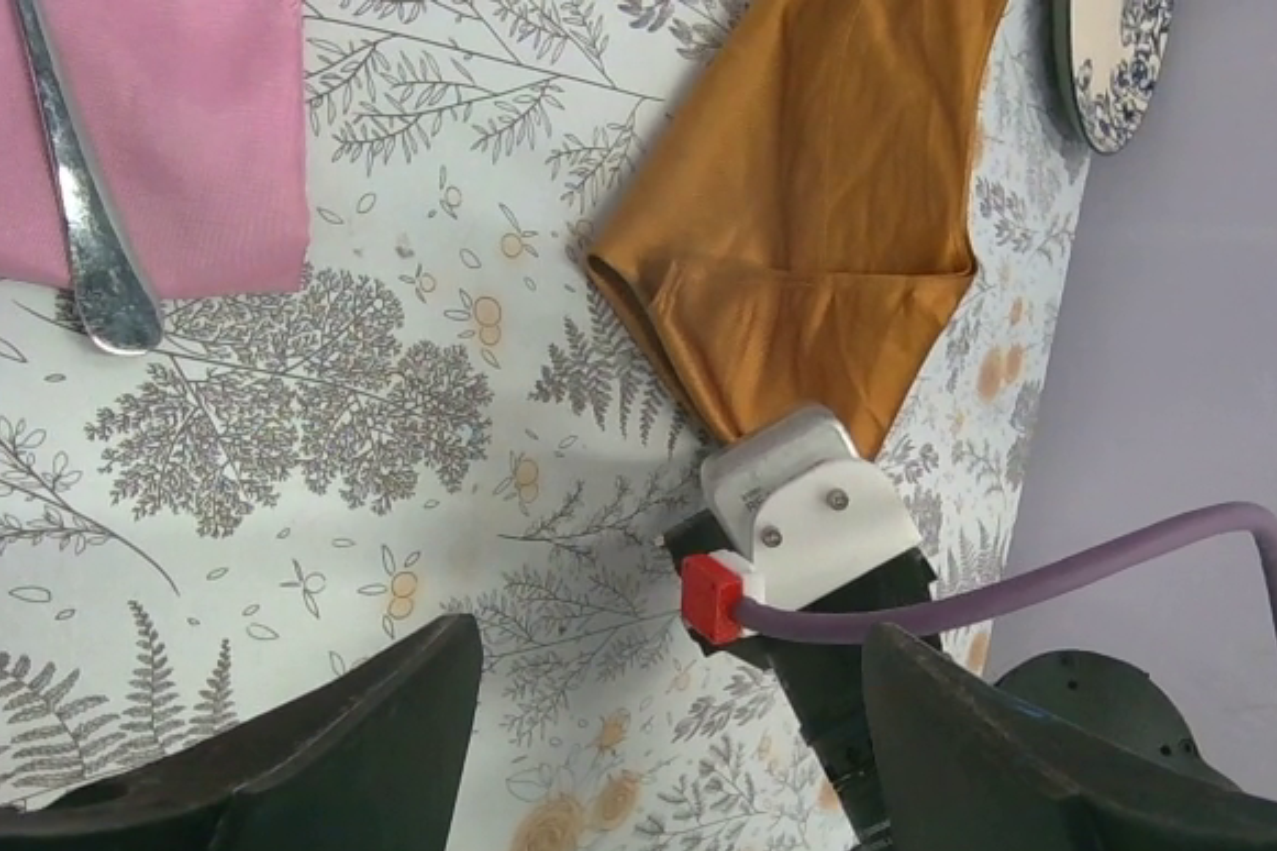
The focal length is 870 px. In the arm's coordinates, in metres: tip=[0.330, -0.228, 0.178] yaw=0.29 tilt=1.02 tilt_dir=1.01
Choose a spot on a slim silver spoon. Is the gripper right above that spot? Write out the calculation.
Slim silver spoon: at (78, 199)
Spot straight below the gripper: (248, 501)
Offset right in the picture: about -0.032 m
Offset up in the picture: about 0.077 m
Picture right, in the arm's axes = (cos(yaw), sin(yaw)) = (cos(0.29), sin(0.29)) = (0.958, 0.286)
Picture up, in the arm's axes = (-sin(yaw), cos(yaw)) = (-0.286, 0.958)
Move = offset right * picture right + offset up * picture up = -0.032 * (0.958, 0.286) + 0.077 * (-0.286, 0.958) = (-0.053, 0.065) m
New position = tip + move = (0.330, -0.228) + (-0.053, 0.065) = (0.277, -0.163) m
Length of the move = sqrt((-0.053)^2 + 0.065^2) = 0.084 m
Lined up (within 0.02 m)? 0.084 >= 0.02, so no
